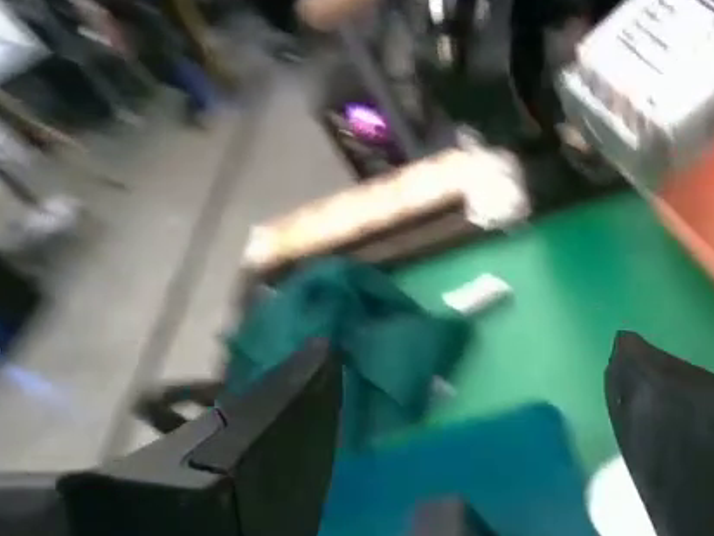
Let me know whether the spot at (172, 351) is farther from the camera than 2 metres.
yes
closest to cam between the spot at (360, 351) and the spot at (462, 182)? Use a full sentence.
Of the two, the spot at (360, 351) and the spot at (462, 182), the one nearest the camera is the spot at (360, 351).
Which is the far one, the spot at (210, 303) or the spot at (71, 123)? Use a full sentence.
Comparing the spot at (71, 123) and the spot at (210, 303), the more distant object is the spot at (71, 123).
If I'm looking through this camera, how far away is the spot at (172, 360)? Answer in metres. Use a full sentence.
Along the camera's viewing axis, the spot at (172, 360) is 2.40 metres out.
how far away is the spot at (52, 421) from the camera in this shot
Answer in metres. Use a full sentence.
In camera coordinates, the spot at (52, 421) has a depth of 2.54 metres.
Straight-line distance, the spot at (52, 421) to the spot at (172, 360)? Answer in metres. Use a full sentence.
The vector from the spot at (52, 421) to the spot at (172, 360) has a length of 0.62 metres.
